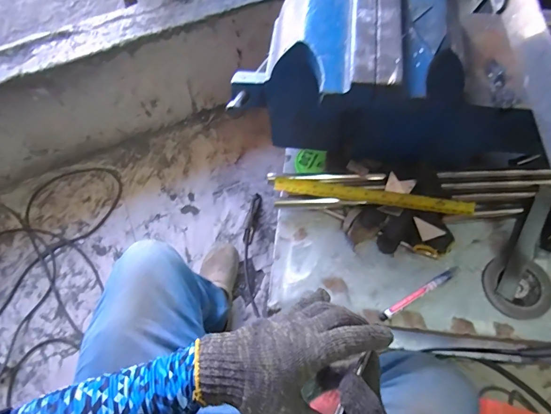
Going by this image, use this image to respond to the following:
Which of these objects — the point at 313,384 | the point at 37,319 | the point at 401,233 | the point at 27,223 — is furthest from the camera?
the point at 27,223

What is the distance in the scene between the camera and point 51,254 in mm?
1117

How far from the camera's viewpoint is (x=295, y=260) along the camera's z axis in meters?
0.552

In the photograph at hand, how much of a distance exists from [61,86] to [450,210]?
40.64 inches

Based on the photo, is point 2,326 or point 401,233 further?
point 2,326

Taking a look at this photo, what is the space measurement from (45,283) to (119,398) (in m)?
0.919

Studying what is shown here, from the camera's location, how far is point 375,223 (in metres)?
0.541

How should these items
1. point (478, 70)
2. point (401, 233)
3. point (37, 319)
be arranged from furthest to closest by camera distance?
point (37, 319) → point (401, 233) → point (478, 70)

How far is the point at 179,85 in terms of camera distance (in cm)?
116.7

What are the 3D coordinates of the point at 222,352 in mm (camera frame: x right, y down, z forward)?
(-51, 139, 348)

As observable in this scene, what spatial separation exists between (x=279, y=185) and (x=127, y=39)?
0.721m

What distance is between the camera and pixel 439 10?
392mm

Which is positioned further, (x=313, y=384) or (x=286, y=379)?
(x=313, y=384)

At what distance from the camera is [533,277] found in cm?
50.7

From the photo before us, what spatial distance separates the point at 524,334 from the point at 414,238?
0.186 m

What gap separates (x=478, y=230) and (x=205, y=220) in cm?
81.0

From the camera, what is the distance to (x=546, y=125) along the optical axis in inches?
15.24

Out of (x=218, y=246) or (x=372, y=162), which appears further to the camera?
(x=218, y=246)

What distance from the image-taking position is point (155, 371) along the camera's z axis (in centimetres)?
35.0

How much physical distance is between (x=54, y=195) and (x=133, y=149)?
0.297 m

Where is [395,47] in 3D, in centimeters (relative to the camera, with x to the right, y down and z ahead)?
(11.6, -15.5, 35.4)

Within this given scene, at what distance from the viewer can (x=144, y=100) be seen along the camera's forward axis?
3.794 feet

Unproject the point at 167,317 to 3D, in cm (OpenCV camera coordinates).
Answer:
(-15.8, 16.1, 52.9)
